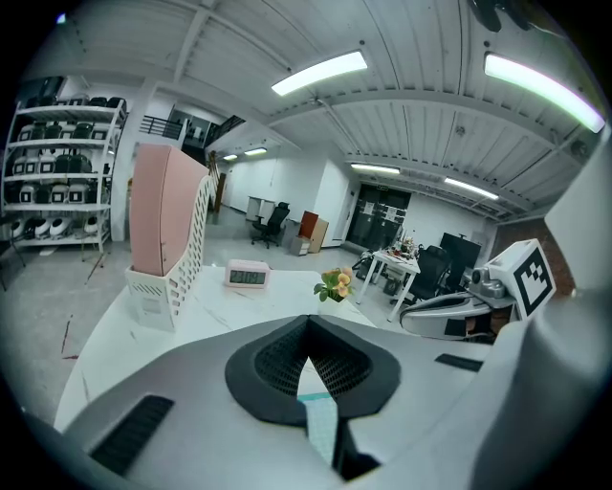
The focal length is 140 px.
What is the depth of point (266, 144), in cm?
385.4
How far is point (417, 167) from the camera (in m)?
2.54
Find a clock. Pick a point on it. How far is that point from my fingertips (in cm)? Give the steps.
Where the fingertips would meet: at (316, 310), depth ≈ 11.0 cm
Clock: at (241, 273), depth ≈ 40.5 cm
Ahead = object depth − fingertip depth = 40.5 − 11.0 = 29.5 cm
Right of the fingertips ≈ -20.4 cm
Down from the fingertips ≈ 3.3 cm
Straight-line distance = √(ahead² + right² + down²) = √(29.5² + (-20.4)² + 3.3²) = 36.0 cm
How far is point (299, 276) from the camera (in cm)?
61.6
